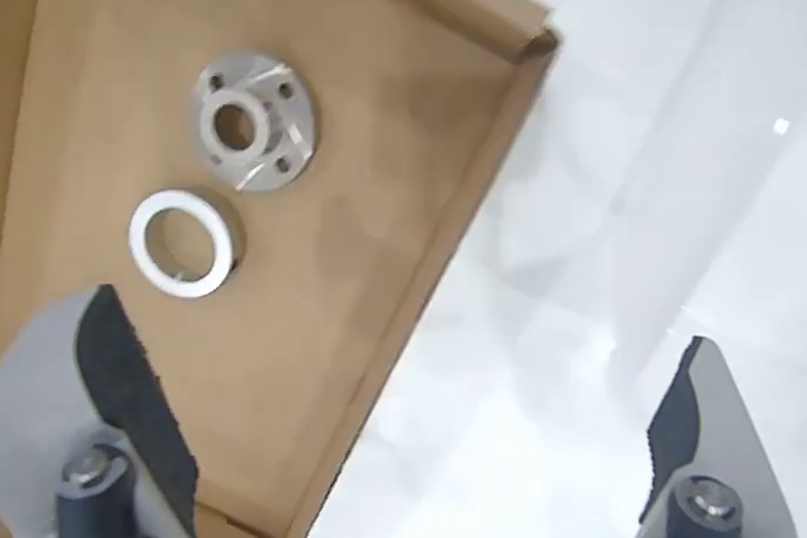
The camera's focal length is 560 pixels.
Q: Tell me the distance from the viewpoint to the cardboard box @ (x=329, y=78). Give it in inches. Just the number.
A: 8.9
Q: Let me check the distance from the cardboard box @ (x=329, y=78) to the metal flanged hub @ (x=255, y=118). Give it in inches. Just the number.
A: 1.4
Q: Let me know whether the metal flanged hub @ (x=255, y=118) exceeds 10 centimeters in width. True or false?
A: false
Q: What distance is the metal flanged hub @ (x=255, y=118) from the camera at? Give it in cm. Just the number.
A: 21.6
